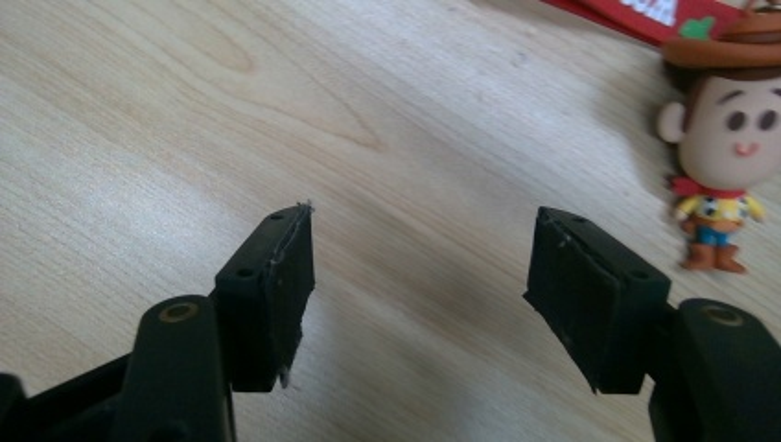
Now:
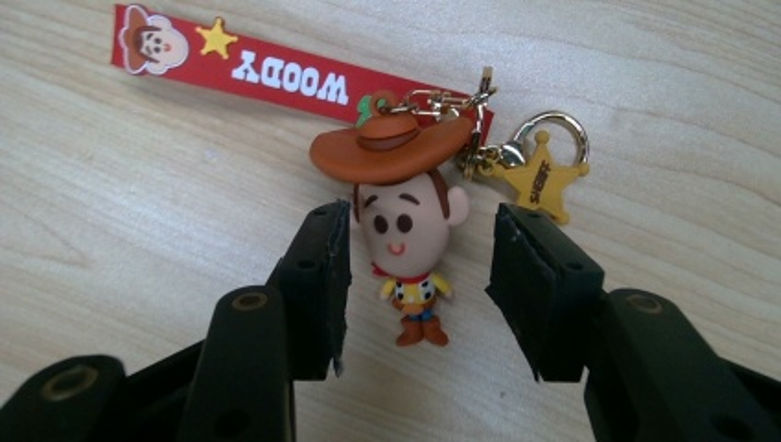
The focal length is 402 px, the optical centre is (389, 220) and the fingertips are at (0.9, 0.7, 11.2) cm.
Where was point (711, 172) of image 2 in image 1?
out of view
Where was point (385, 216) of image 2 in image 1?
[744, 112]
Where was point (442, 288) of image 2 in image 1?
[758, 210]
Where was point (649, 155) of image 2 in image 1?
out of view
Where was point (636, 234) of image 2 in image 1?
out of view
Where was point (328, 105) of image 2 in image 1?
[653, 25]
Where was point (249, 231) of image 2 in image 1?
[548, 137]
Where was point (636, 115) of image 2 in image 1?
out of view
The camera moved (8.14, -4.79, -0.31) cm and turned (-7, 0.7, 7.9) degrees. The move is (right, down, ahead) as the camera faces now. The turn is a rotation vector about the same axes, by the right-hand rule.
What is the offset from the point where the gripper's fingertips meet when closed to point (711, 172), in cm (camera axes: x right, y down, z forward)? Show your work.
Match in image 1: out of view, so can't triangulate
Estimated depth: about 12.7 cm
Right of the camera = (x - centre x) * depth / focal length = (711 - 389) * 12.7 / 402 = 10.2 cm
Down from the camera = (y - centre y) * depth / focal length = (172 - 220) * 12.7 / 402 = -1.5 cm
Offset = (right, down, depth) - fingertips = (10.2, -1.5, 12.7) - (0.9, 0.7, 11.2) = (9.3, -2.2, 1.5) cm
If I closed now, would that point be between the fingertips? no
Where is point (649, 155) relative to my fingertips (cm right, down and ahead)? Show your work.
Match in image 1: out of view, so can't triangulate
Estimated depth: about 12.6 cm
Right of the camera = (x - centre x) * depth / focal length = (649 - 389) * 12.6 / 402 = 8.1 cm
Down from the camera = (y - centre y) * depth / focal length = (155 - 220) * 12.6 / 402 = -2.0 cm
Offset = (right, down, depth) - fingertips = (8.1, -2.0, 12.6) - (0.9, 0.7, 11.2) = (7.2, -2.7, 1.4) cm
If I closed now, would that point be between the fingertips? no
